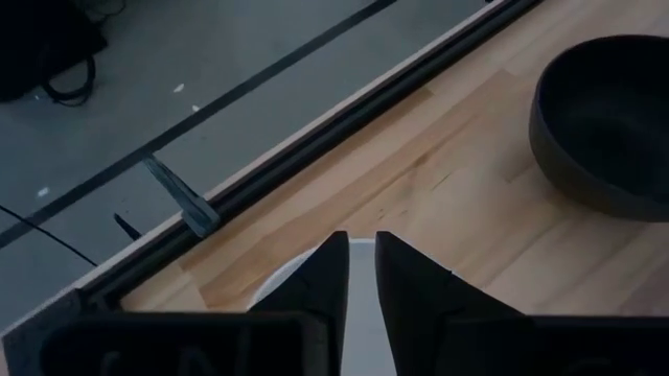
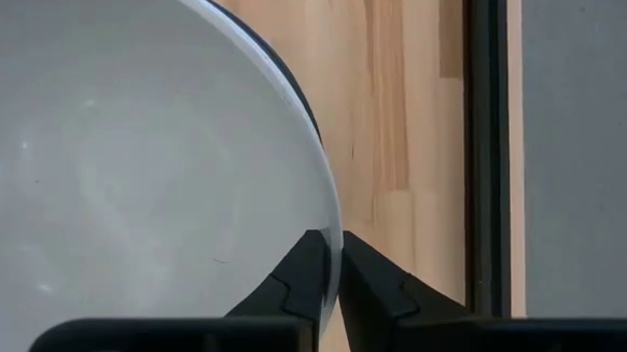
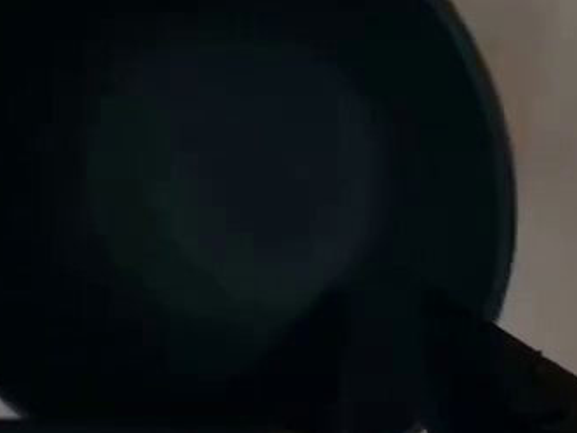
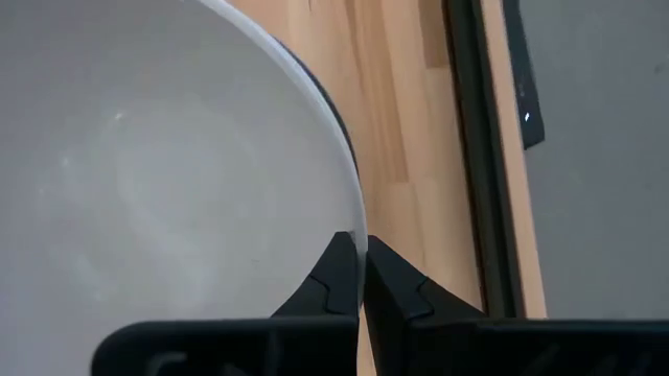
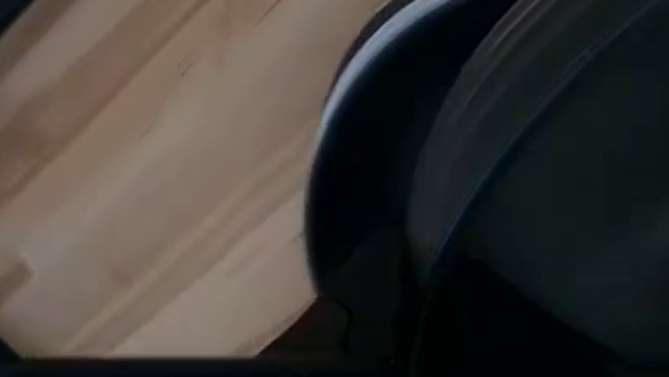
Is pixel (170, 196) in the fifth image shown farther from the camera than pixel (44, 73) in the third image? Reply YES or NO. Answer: YES.
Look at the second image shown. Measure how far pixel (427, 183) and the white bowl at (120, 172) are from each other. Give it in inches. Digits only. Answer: 7.4
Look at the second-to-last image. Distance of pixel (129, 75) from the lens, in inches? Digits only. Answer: 4.7
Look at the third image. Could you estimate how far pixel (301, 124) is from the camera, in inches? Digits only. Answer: 7.0
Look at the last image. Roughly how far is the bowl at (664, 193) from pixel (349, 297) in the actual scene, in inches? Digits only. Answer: 3.7
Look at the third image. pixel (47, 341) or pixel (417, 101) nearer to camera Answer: pixel (417, 101)
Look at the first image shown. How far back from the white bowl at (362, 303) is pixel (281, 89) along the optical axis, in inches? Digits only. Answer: 50.5
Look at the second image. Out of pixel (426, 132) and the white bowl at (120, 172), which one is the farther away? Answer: pixel (426, 132)
